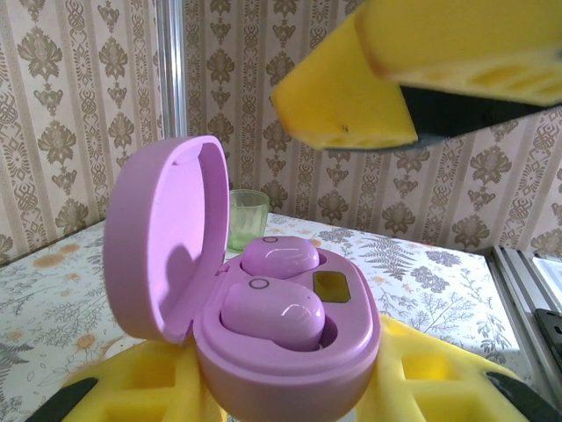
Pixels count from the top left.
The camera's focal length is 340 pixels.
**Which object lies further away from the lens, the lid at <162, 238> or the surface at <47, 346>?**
the surface at <47, 346>

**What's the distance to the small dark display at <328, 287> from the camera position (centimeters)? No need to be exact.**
8 centimeters

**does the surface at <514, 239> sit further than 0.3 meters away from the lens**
yes

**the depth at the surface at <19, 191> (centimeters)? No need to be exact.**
52 centimeters

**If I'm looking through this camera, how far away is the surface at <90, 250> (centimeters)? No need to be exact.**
56 centimeters

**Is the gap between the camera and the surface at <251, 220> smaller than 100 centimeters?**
yes

